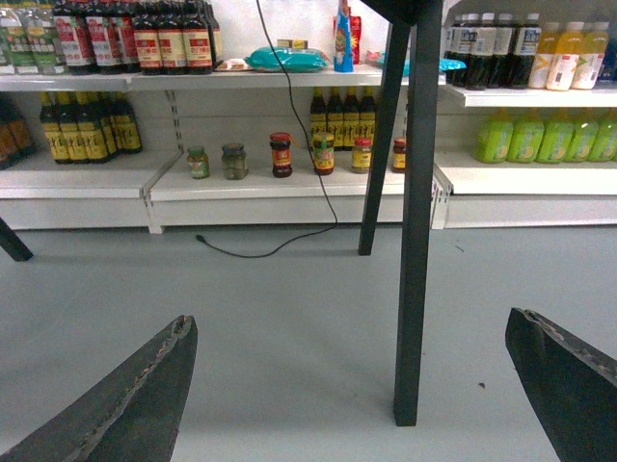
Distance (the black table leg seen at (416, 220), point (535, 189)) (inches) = 31.8
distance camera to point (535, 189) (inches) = 47.2
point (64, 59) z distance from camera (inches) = 44.9
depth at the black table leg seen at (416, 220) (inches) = 23.6
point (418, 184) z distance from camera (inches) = 22.9
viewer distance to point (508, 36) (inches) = 45.3
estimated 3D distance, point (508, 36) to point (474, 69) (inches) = 5.3
